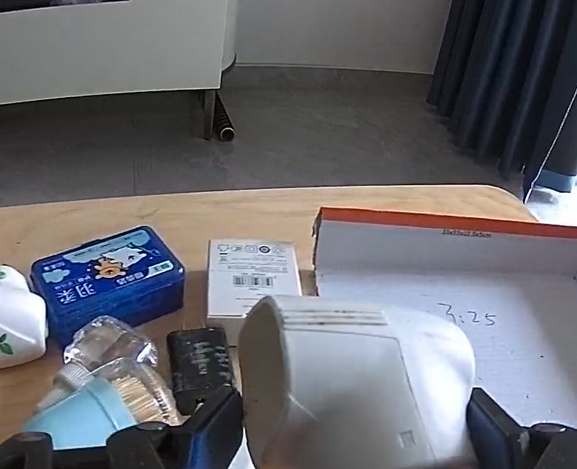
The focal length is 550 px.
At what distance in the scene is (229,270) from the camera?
0.338 meters

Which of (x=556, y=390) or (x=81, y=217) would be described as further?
(x=81, y=217)

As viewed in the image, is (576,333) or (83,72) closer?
(576,333)

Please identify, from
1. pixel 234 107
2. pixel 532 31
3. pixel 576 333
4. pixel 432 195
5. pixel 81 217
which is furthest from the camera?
pixel 234 107

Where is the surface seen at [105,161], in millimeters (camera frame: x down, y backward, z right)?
(-171, -1232, -424)

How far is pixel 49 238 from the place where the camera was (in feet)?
1.279

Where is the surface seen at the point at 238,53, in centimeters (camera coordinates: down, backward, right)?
(-53.3, -157.8, -15.6)

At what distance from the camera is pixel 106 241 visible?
0.341 m

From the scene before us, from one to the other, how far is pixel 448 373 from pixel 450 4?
171.4cm

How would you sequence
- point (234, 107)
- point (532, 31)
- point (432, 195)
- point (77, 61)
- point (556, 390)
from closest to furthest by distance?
point (556, 390) → point (432, 195) → point (77, 61) → point (532, 31) → point (234, 107)

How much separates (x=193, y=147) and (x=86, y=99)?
16.93 inches

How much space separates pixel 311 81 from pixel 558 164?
78.6cm

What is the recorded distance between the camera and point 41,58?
40.02 inches

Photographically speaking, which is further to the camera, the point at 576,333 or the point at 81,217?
the point at 81,217

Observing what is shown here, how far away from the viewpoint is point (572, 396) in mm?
302

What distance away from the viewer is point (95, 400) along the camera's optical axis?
0.740 ft

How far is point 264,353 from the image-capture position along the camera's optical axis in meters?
0.121

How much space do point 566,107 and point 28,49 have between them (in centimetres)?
115.3

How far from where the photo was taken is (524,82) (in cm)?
123.0

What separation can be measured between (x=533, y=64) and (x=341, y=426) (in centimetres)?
130.6

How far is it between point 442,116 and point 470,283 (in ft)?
4.309

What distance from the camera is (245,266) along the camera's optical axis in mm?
344

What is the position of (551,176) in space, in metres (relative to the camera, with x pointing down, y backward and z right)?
(-0.153, -1.269, 0.649)
